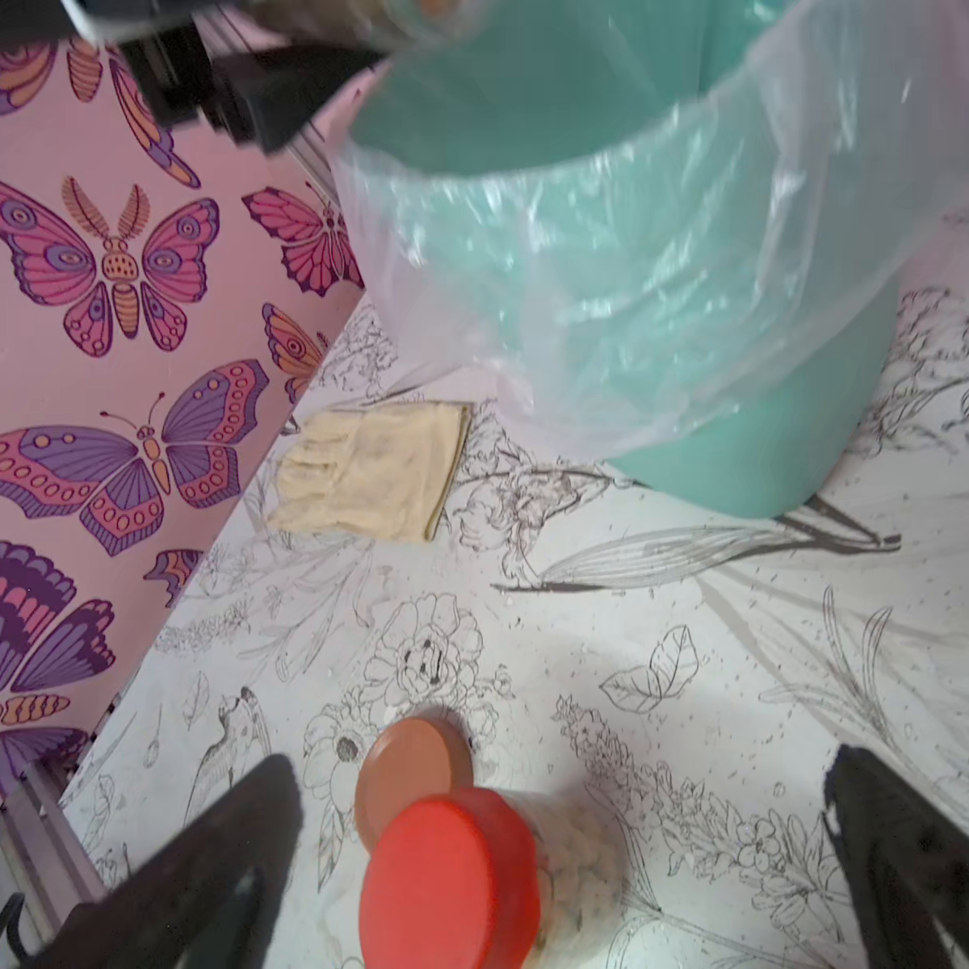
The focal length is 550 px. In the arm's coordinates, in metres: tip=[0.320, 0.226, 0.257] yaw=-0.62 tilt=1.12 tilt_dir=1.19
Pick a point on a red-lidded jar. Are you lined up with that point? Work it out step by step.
Red-lidded jar: at (492, 886)
Where the gripper would land, going straight down: (775, 846)
Error right in the image ≈ -0.084 m
Error up in the image ≈ -0.015 m
Image right, in the arm's axes = (cos(yaw), sin(yaw)) = (cos(-0.62), sin(-0.62)) = (0.814, -0.581)
Image up, in the arm's axes = (-sin(yaw), cos(yaw)) = (0.581, 0.814)
Move = error right × image right + error up × image up = -0.084 × (0.814, -0.581) + (-0.015) × (0.581, 0.814) = (-0.077, 0.037) m
Target = tip + move = (0.320, 0.226) + (-0.077, 0.037) = (0.243, 0.263) m
Distance to move = √((-0.077)² + 0.037²) = 0.085 m
Lined up (within 0.02 m)? 0.085 ≥ 0.02, so no
